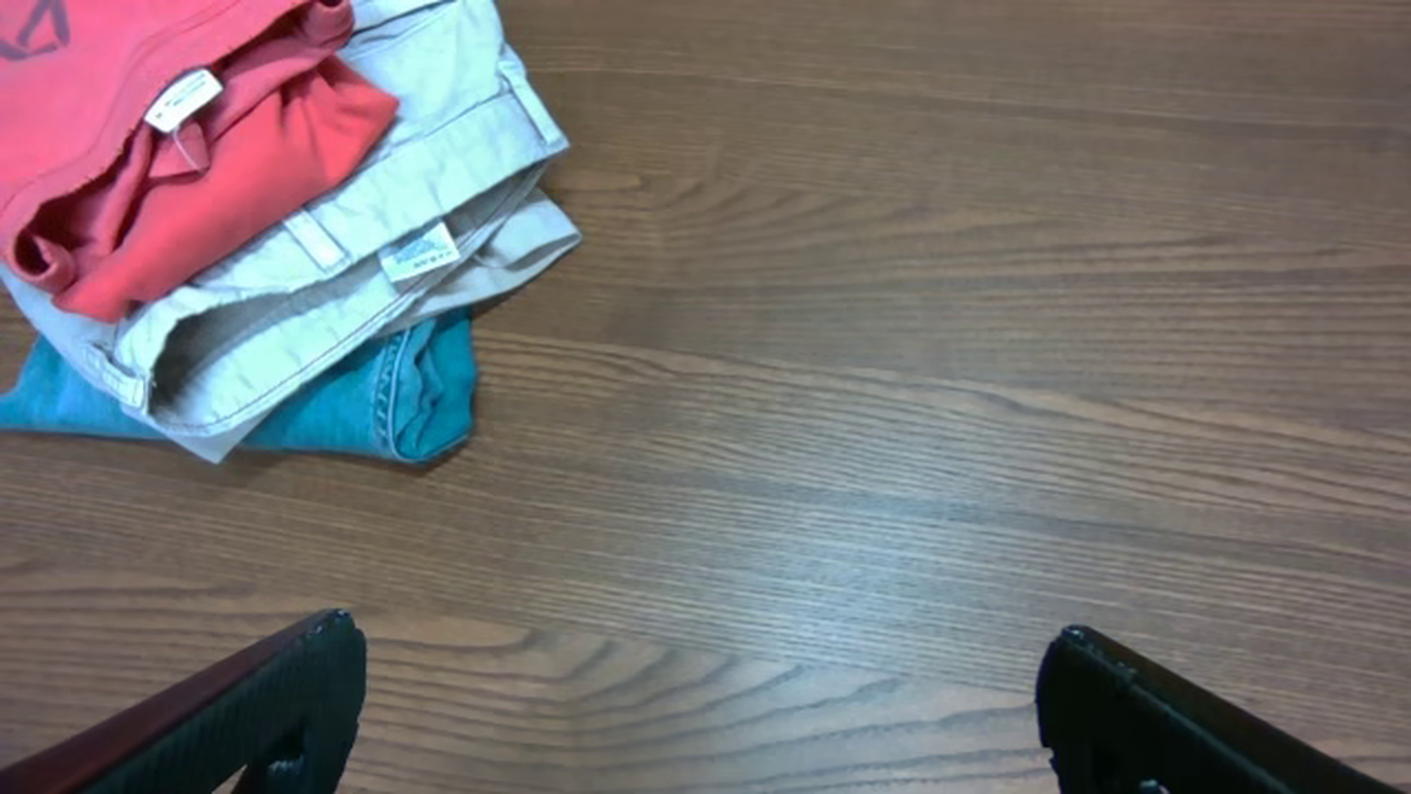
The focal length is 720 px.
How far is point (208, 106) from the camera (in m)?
0.305
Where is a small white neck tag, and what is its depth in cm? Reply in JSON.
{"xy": [188, 95], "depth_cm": 29.0}
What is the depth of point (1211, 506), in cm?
37.9
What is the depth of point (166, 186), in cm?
29.8
